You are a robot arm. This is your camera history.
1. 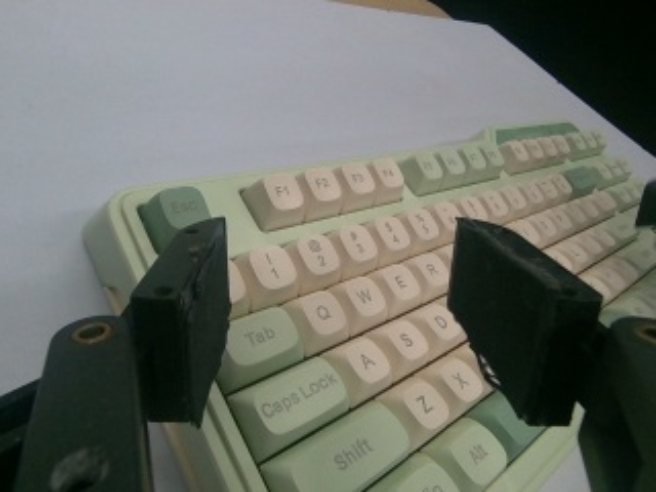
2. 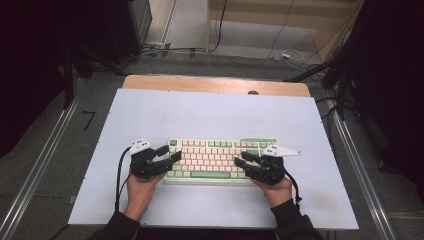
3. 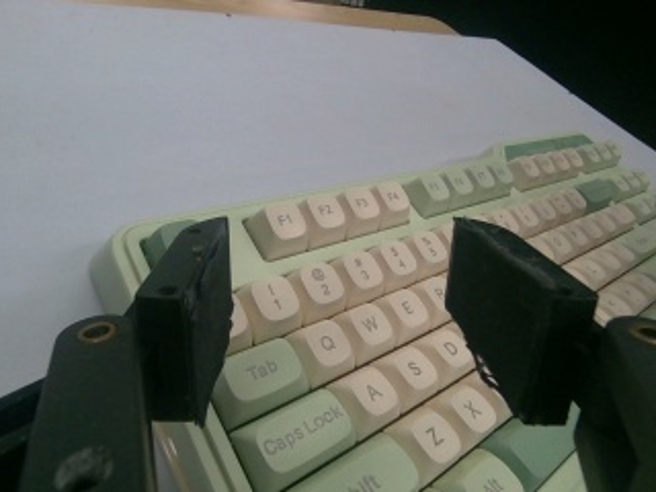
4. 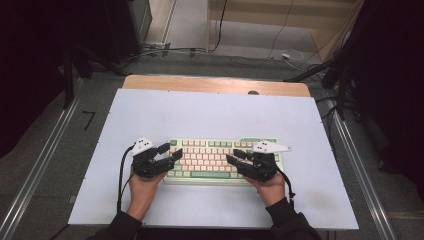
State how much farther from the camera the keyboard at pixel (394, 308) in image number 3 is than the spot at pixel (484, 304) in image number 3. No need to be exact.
Approx. 7 centimetres.
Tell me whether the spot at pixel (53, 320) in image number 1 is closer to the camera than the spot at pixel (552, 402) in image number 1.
No.
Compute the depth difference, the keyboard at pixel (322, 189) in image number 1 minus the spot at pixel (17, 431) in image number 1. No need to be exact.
Approx. 11 centimetres.
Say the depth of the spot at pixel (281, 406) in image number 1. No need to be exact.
Approx. 11 centimetres.
